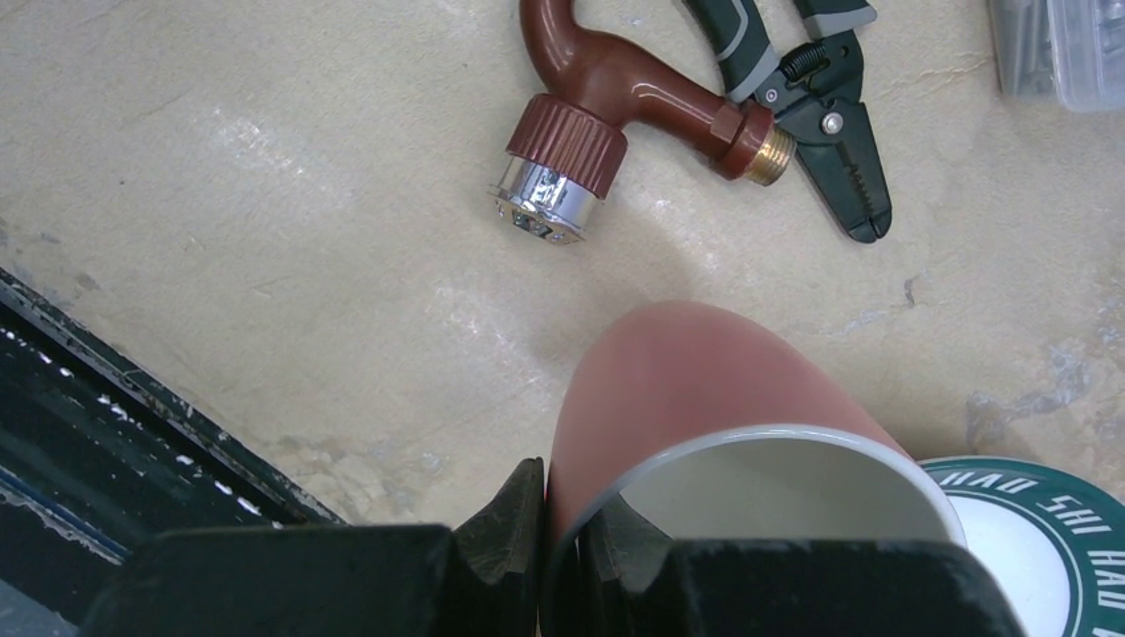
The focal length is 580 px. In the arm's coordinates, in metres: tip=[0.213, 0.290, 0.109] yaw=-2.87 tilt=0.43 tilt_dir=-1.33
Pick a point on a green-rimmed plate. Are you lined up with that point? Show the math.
Green-rimmed plate: at (1040, 518)
Where the gripper would land: (560, 340)
Gap right in the image ≈ 0.196 m
Gap up in the image ≈ -0.066 m
Image right, in the arm's axes = (cos(yaw), sin(yaw)) = (cos(-2.87), sin(-2.87)) = (-0.963, -0.268)
Image up, in the arm's axes = (-sin(yaw), cos(yaw)) = (0.268, -0.963)
Move = gap right × image right + gap up × image up = 0.196 × (-0.963, -0.268) + (-0.066) × (0.268, -0.963) = (-0.206, 0.011) m
New position = tip + move = (0.213, 0.290) + (-0.206, 0.011) = (0.007, 0.301) m
Length of the move = √((-0.206)² + 0.011²) = 0.206 m
Lined up (within 0.02 m)? 0.206 ≥ 0.02, so no
